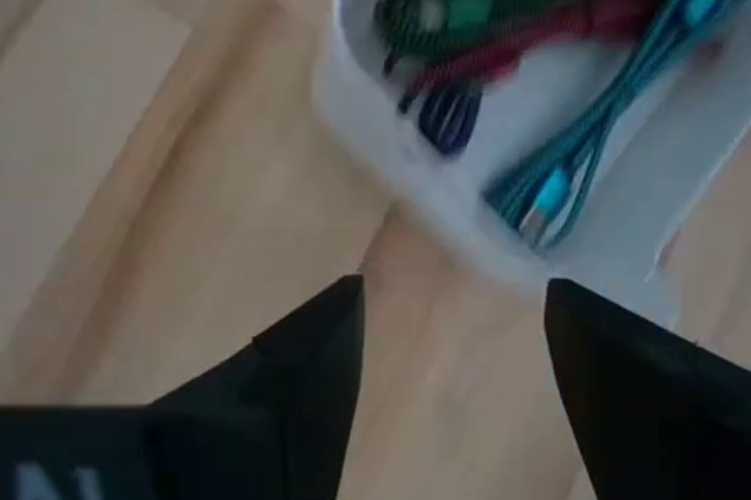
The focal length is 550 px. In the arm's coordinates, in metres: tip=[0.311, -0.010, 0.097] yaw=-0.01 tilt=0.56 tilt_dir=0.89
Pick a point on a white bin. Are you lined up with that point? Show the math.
White bin: at (626, 218)
Going straight down, the gripper lands at: (339, 284)
Error right in the picture ≈ 0.127 m
Error up in the picture ≈ 0.027 m
Picture right, in the arm's axes = (cos(yaw), sin(yaw)) = (cos(-0.01), sin(-0.01)) = (1.000, -0.010)
Picture up, in the arm's axes = (-sin(yaw), cos(yaw)) = (0.010, 1.000)
Move = error right × picture right + error up × picture up = 0.127 × (1.000, -0.010) + 0.027 × (0.010, 1.000) = (0.127, 0.026) m
New position = tip + move = (0.311, -0.010) + (0.127, 0.026) = (0.438, 0.016) m
Distance to move = √(0.127² + 0.026²) = 0.130 m
Lined up (within 0.02 m)? 0.130 ≥ 0.02, so no
